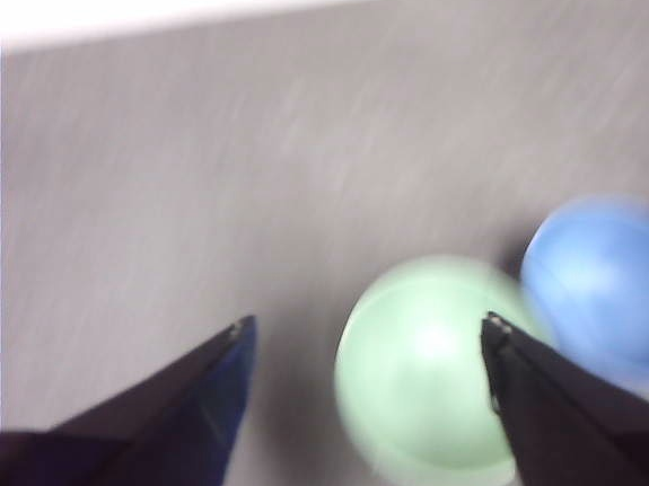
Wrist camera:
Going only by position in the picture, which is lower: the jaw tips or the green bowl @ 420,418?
the green bowl @ 420,418
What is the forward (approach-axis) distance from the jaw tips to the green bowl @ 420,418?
8.1 inches
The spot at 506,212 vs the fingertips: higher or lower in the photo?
higher
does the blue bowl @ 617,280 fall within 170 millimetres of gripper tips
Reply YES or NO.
NO
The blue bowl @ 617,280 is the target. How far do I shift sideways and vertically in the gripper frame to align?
right: 8.8 inches, down: 5.3 inches
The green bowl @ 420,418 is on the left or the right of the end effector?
right
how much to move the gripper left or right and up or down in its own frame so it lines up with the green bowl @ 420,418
right: 1.5 inches, down: 8.2 inches
